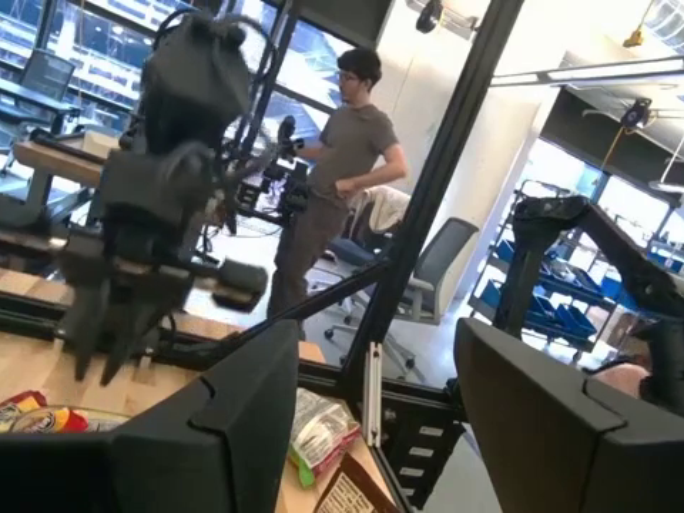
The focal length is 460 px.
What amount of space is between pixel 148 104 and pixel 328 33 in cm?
442.7

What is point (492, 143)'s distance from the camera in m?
4.318

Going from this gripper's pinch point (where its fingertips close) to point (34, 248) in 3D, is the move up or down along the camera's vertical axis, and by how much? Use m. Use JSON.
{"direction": "up", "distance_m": 0.025}

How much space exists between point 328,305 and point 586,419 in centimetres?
64.7

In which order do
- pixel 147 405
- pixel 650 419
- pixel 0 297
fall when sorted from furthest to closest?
pixel 0 297
pixel 147 405
pixel 650 419

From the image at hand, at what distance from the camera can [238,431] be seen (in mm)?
61

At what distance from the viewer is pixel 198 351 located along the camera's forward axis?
2.164 ft

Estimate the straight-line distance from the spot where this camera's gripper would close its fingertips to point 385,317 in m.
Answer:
0.613

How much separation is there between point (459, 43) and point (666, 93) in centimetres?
185.5

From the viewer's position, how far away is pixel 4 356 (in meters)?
0.535

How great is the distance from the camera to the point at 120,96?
3.803 m

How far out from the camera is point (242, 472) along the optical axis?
63 mm

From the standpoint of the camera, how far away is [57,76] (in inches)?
146.02

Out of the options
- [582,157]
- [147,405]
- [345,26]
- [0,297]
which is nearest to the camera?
[147,405]

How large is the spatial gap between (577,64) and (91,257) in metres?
3.663

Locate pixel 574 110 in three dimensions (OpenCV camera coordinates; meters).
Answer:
(2.366, -1.482, 4.672)

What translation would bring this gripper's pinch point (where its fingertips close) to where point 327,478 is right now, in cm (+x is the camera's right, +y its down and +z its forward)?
(-2.8, 23.8, 42.5)

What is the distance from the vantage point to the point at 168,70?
11.42 inches

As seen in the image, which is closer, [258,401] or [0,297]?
[258,401]

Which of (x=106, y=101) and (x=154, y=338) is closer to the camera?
(x=154, y=338)

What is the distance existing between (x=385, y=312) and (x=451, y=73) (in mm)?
4209

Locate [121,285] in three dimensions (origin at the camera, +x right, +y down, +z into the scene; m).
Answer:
(-0.144, 0.019, 0.301)

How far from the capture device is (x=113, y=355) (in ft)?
0.965

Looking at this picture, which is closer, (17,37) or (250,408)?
(250,408)

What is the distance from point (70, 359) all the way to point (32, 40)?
13.691ft

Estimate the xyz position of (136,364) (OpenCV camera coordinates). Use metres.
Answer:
(-0.277, 0.145, 0.617)

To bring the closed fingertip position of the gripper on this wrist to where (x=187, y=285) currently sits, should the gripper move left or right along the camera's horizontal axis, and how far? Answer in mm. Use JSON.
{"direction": "left", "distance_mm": 116}
